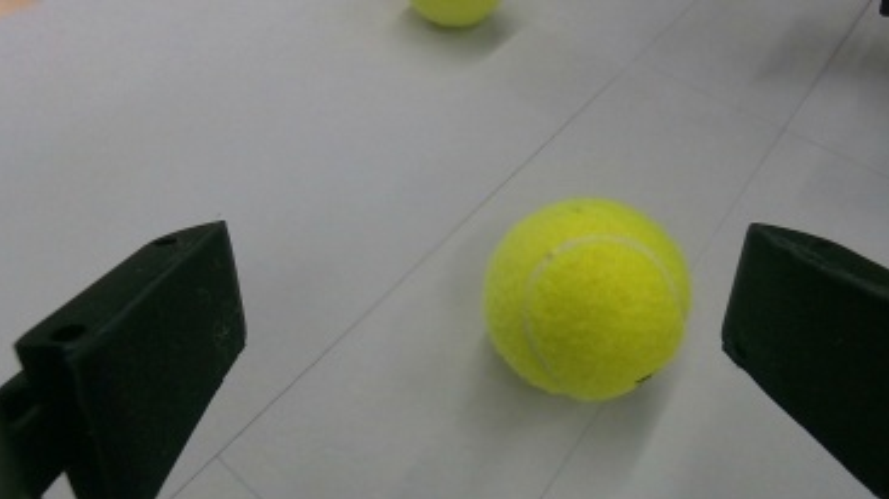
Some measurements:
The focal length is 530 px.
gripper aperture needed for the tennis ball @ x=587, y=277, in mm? 61 mm
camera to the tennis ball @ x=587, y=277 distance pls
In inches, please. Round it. 6 in
